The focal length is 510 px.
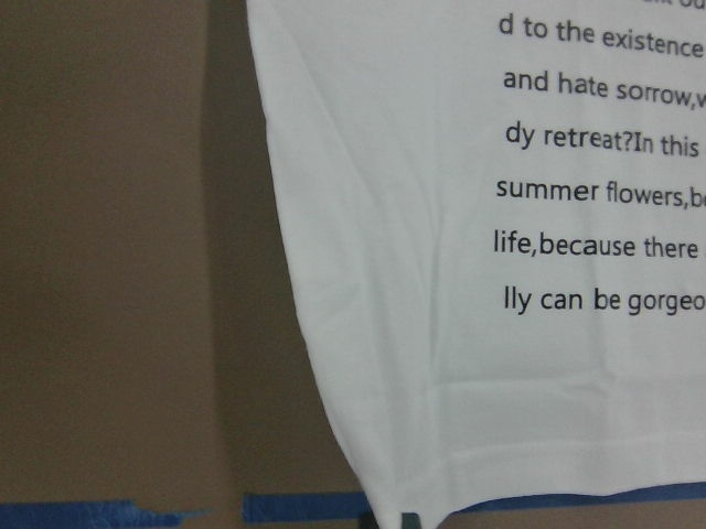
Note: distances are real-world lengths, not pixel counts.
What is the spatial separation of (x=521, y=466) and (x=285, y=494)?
0.310 feet

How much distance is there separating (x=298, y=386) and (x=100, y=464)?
0.239ft

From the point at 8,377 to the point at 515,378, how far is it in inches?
7.33

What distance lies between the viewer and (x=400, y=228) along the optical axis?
19.8cm

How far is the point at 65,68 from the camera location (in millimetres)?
181

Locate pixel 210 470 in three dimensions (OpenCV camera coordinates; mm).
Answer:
(-52, 73, 185)

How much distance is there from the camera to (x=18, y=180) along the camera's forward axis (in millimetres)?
176

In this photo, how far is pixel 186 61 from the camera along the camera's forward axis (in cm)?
18.9

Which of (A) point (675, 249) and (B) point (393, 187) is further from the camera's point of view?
(A) point (675, 249)

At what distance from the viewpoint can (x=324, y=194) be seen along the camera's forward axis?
7.47 inches

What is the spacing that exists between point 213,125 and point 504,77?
11.8 centimetres

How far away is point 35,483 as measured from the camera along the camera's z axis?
0.571 feet

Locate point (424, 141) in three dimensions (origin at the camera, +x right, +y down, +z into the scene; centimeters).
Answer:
(2.8, -5.0, 20.2)

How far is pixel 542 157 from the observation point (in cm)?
21.2

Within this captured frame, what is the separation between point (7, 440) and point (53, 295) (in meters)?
0.051

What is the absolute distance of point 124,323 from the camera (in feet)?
0.594

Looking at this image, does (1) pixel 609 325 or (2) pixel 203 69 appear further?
(1) pixel 609 325

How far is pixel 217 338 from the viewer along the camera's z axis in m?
0.187

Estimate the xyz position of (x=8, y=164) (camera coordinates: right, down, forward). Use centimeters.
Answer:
(-11.9, -3.5, 17.6)

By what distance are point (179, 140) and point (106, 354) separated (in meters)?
0.080
